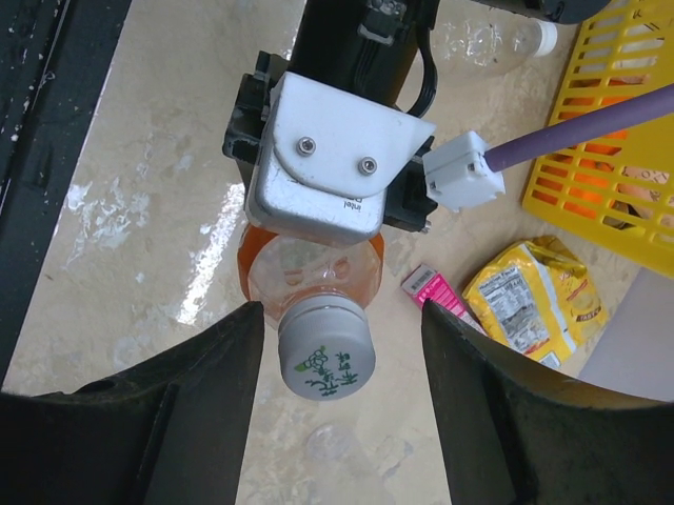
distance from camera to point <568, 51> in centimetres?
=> ~44.2 cm
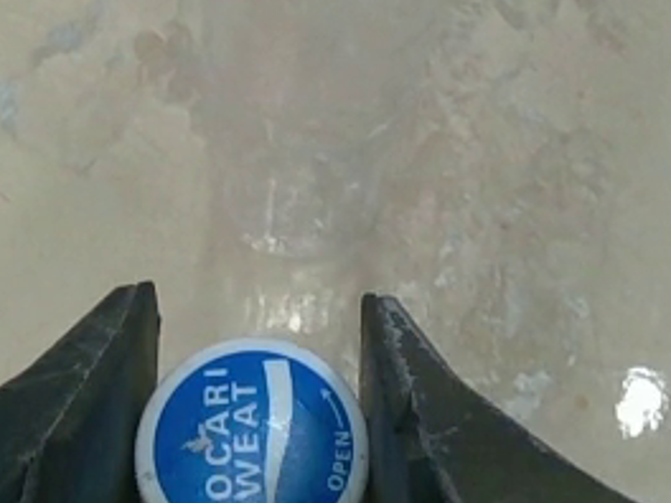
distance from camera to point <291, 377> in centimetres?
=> ~12.8 cm
